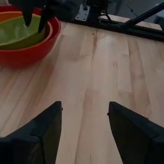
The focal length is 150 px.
### If you measured straight from the yellow-green bowl seen at [11, 35] to the red bowl seen at [15, 52] with a ruler, what would you get?
13.9 centimetres.

### Judging by depth only, is the yellow-green bowl seen at [11, 35] nearer to the viewer than the red bowl seen at [15, 52]? True or false?
False.

### How far back is the spot at [131, 63] relative to the spot at [46, 104], as seen by the camera?
17.3 centimetres.

### Does the spot at [46, 8] fall at a range of less than 70 centimetres from the camera? True or false?
True.

